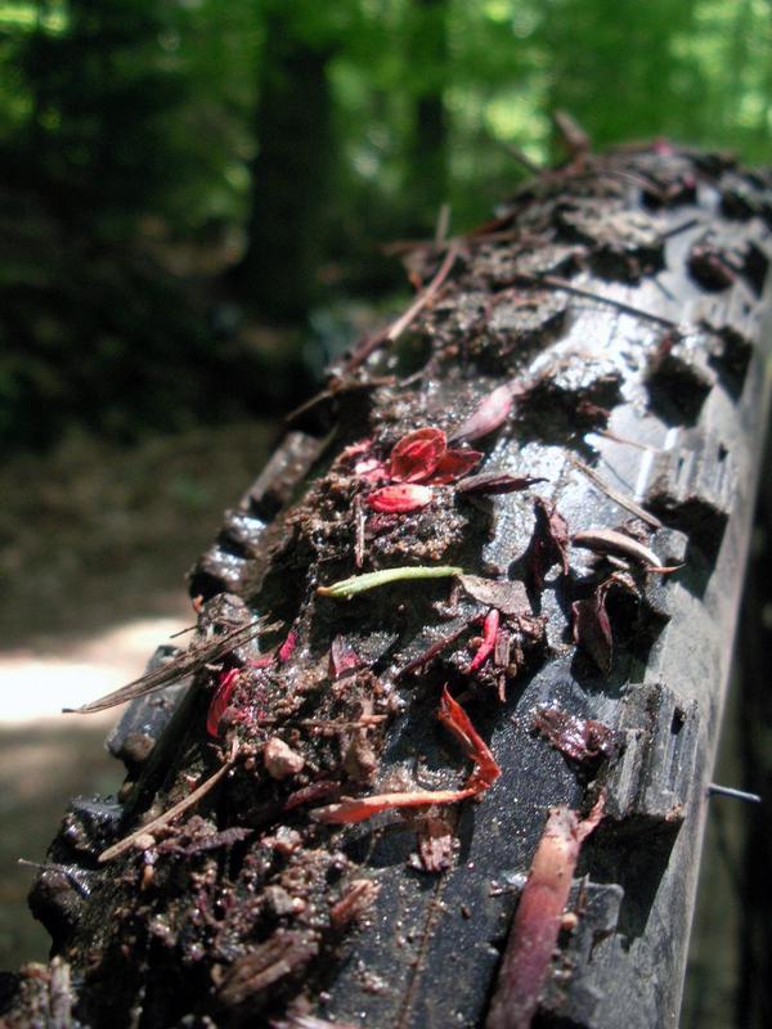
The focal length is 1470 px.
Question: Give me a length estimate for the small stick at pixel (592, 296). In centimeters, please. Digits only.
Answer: 2

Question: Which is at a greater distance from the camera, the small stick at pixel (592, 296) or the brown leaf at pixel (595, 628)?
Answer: small stick

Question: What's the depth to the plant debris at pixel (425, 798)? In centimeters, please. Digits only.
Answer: 12

